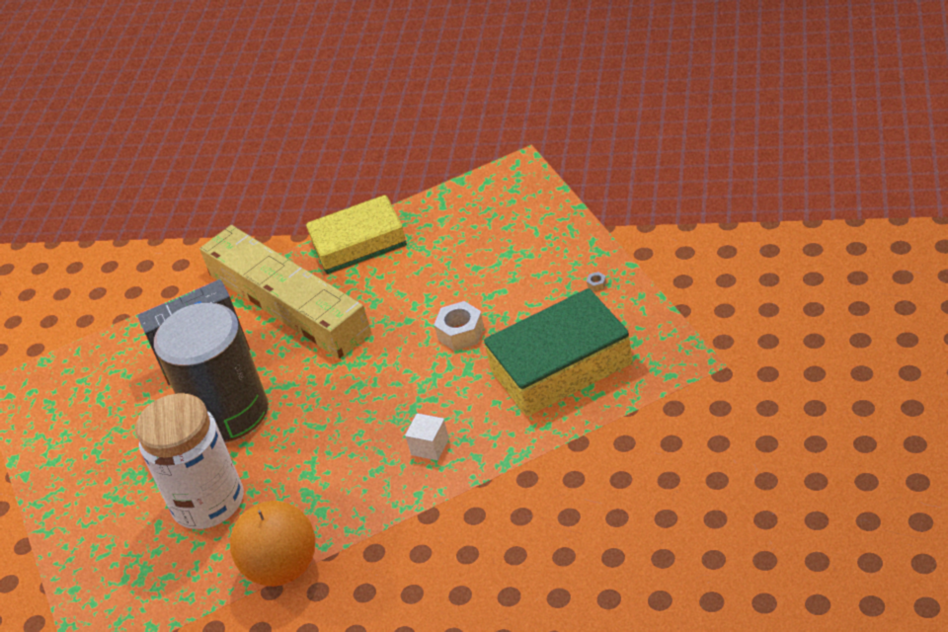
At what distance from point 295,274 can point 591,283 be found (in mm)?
280

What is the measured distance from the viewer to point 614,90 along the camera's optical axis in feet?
9.569

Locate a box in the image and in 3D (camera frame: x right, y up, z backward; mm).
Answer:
(286, 291), at (-176, 23, -1426)

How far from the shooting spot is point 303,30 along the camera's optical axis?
10.678ft

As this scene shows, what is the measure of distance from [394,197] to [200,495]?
5.221 feet

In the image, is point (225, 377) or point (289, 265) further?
point (289, 265)

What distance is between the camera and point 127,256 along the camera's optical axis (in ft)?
5.137

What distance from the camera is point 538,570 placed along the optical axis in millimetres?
1198

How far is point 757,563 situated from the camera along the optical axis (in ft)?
3.831

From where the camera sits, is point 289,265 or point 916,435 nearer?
point 916,435

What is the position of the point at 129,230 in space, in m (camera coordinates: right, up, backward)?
(-0.647, 0.161, -2.858)

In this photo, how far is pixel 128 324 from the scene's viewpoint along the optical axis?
1.489 meters

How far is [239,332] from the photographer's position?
130.4 cm

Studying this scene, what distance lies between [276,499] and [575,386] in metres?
0.274

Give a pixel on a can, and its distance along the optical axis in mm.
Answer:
(213, 366), 1286 mm

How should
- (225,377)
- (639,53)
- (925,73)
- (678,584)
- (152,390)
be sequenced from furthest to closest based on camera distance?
(639,53) > (925,73) > (152,390) > (225,377) > (678,584)

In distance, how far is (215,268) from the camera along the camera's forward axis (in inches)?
58.86

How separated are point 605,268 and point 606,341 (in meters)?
0.143

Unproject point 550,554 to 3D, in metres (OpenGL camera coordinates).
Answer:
(0.061, -0.189, -1.207)
